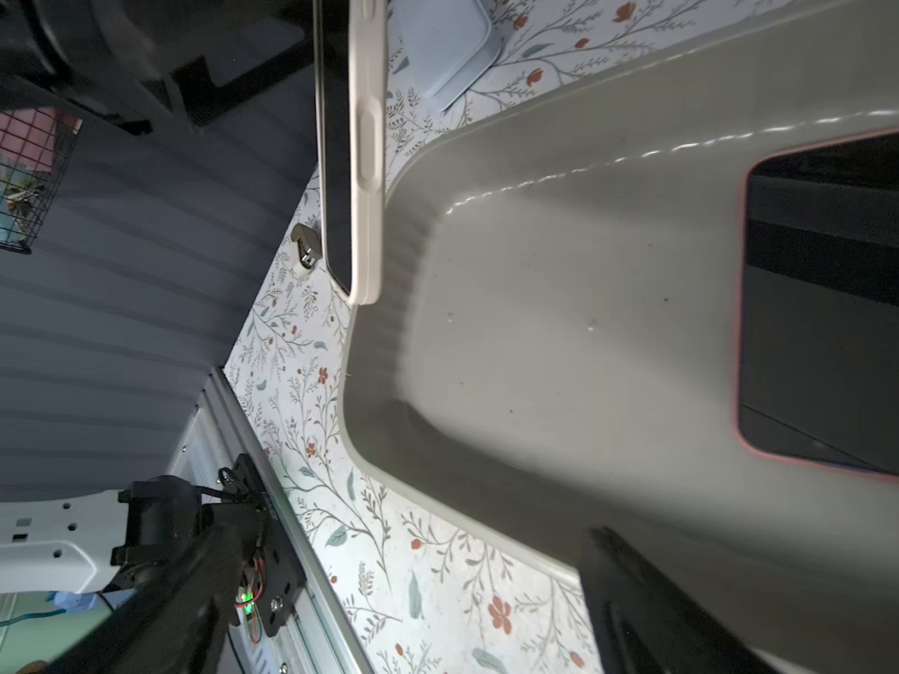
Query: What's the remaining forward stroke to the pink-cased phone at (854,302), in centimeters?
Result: About 10.1 centimeters.
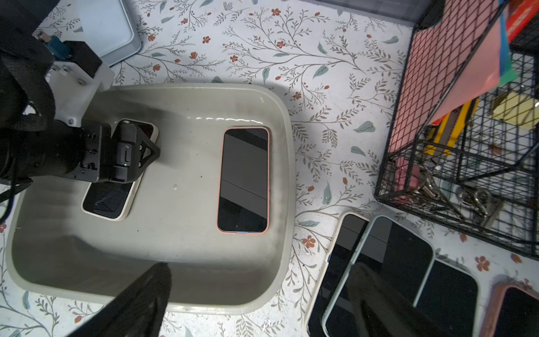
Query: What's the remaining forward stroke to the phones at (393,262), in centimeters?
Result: About 9.4 centimeters.
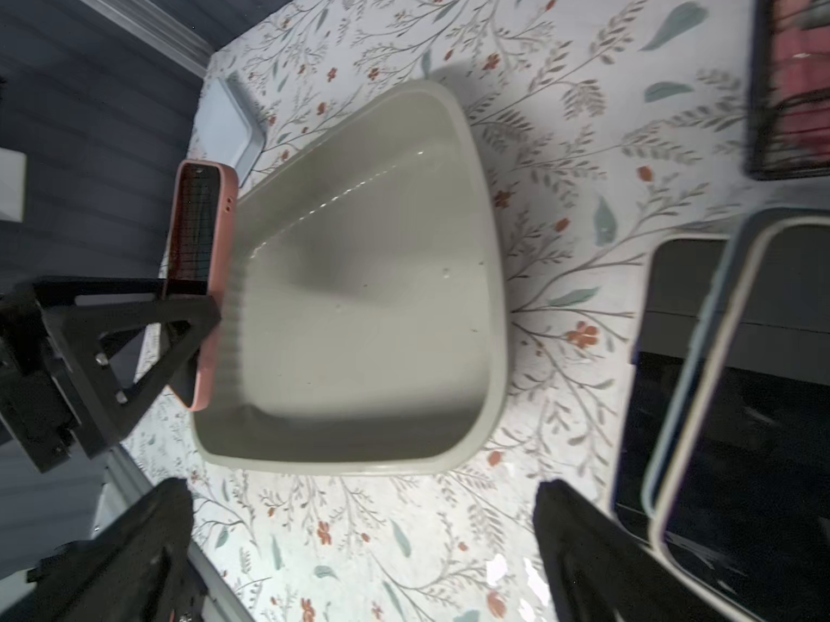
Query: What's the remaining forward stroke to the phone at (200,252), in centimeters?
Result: About 14.7 centimeters.
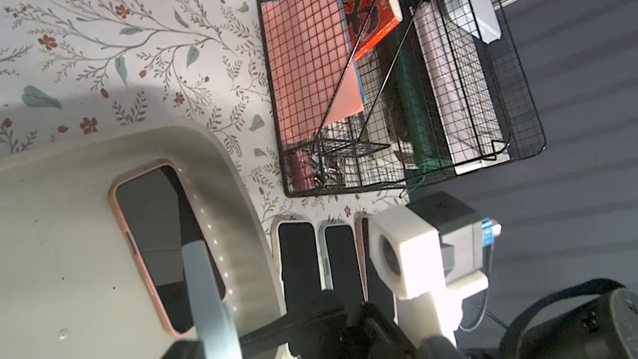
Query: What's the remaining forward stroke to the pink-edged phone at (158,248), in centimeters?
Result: About 24.0 centimeters.
